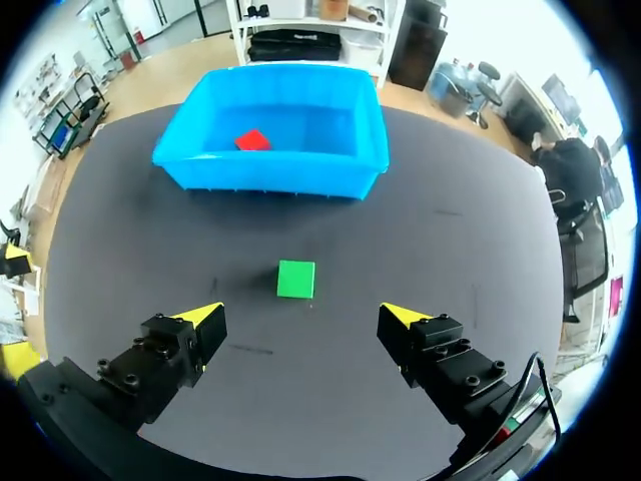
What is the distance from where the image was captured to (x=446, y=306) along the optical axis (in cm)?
19.0

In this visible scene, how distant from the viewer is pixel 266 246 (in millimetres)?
210

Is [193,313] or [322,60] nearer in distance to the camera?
[193,313]

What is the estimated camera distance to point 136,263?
0.196m

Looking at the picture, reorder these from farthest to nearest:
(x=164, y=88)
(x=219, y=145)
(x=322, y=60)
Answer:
(x=164, y=88)
(x=322, y=60)
(x=219, y=145)

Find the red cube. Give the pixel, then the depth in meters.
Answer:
(251, 139), 0.213 meters

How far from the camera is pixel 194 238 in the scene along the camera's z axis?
0.692 ft

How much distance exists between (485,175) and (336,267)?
0.296 metres

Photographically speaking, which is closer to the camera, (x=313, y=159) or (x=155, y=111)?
(x=313, y=159)

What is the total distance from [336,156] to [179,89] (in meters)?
2.142

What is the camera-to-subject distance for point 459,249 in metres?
0.211

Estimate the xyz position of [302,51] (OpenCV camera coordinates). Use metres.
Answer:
(-0.047, -1.354, 1.144)

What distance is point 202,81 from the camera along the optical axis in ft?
0.663

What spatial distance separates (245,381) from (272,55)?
71.63 inches

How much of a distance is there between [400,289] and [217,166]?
21.4 cm

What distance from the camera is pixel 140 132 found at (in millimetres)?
276

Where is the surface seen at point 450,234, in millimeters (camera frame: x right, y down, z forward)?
(170, 2, 216)

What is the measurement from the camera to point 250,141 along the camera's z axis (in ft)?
0.697

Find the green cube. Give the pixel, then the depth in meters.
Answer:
[295, 279], 0.172 meters
